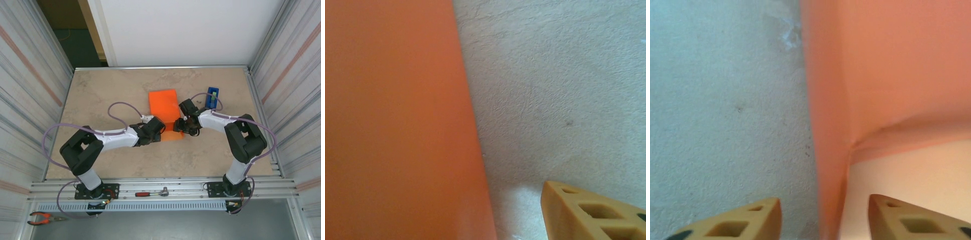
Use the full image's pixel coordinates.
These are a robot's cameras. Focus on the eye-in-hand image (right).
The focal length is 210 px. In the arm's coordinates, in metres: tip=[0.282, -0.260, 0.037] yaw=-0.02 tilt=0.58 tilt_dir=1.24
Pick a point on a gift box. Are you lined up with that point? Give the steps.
Gift box: at (921, 178)
Spot straight below the gripper: (814, 195)
Gap right in the picture ≈ 0.061 m
Gap up in the picture ≈ 0.008 m
Picture right, in the arm's axes = (cos(yaw), sin(yaw)) = (cos(-0.02), sin(-0.02)) = (1.000, -0.020)
Picture up, in the arm's axes = (-sin(yaw), cos(yaw)) = (0.020, 1.000)
Move = gap right * picture right + gap up * picture up = 0.061 * (1.000, -0.020) + 0.008 * (0.020, 1.000) = (0.061, 0.007) m
New position = tip + move = (0.282, -0.260) + (0.061, 0.007) = (0.343, -0.253) m
Length of the move = sqrt(0.061^2 + 0.007^2) = 0.061 m
Lined up (within 0.02 m)? 0.061 >= 0.02, so no
